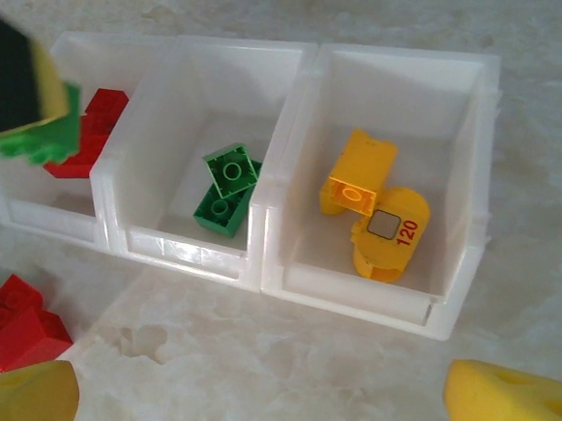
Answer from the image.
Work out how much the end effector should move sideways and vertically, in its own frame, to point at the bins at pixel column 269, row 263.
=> 0.3 in to the right / 2.0 in down.
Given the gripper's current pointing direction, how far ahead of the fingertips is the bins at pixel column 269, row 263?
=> 5.7 in.
